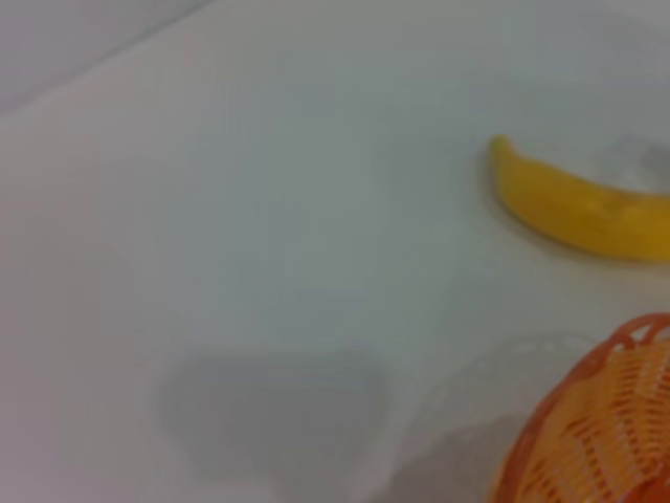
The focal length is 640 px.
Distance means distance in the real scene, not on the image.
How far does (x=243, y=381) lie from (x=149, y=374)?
4.5 centimetres

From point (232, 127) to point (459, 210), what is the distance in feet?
0.529

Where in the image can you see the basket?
[597, 439]

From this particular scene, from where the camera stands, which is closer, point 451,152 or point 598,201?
point 598,201

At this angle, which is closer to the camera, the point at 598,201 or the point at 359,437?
the point at 359,437

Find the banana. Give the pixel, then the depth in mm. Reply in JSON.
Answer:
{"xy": [575, 210], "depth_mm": 377}

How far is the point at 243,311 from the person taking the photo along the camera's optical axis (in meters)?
0.337

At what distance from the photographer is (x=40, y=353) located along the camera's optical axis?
309 millimetres

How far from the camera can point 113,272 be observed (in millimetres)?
345

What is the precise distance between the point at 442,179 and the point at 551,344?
131 mm

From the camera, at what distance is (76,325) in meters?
0.321

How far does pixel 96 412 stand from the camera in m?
0.293

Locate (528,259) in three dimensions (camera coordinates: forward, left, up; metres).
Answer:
(0.383, -0.120, -0.003)

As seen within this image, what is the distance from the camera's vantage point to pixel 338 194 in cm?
40.2

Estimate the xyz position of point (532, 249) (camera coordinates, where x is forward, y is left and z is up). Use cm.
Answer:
(38.9, -12.4, 0.3)

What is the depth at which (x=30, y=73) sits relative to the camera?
40.2cm

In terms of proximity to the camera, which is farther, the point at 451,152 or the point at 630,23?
the point at 630,23

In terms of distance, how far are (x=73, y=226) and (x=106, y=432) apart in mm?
130

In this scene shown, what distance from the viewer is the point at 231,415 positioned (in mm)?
298
